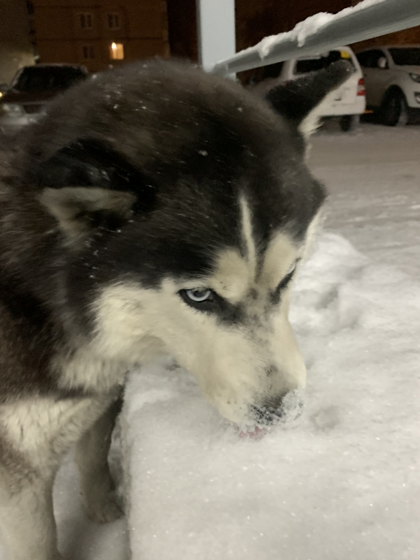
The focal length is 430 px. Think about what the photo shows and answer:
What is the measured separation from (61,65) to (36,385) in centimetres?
877

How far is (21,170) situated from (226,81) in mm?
576

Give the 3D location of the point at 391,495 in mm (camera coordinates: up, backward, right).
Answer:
(-497, -993, 419)

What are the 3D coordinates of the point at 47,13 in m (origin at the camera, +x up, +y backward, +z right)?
(13.12, -21.49, -7.99)

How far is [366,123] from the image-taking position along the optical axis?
946cm

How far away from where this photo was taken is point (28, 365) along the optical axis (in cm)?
99

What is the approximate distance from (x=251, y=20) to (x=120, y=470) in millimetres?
17749

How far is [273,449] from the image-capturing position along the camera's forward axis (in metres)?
1.16

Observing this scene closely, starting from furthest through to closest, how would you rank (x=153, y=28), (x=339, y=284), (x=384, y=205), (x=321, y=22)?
(x=153, y=28) → (x=384, y=205) → (x=339, y=284) → (x=321, y=22)

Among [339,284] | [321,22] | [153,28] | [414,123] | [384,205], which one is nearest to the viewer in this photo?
[321,22]

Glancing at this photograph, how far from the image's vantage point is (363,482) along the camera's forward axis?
103 centimetres

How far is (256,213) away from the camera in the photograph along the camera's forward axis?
91 cm

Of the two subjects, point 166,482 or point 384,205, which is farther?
point 384,205

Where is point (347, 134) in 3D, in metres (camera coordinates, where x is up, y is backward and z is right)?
(2.63, -7.87, 2.48)

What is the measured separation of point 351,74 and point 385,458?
1.10 meters

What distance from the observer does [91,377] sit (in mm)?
1078

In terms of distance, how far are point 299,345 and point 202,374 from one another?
2.25 feet

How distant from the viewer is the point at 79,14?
2203cm

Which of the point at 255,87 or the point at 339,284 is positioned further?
the point at 339,284

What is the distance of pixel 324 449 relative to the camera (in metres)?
1.14

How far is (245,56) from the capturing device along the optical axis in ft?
7.49

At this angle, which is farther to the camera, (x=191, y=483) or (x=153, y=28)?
(x=153, y=28)

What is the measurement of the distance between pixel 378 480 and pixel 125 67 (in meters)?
1.21
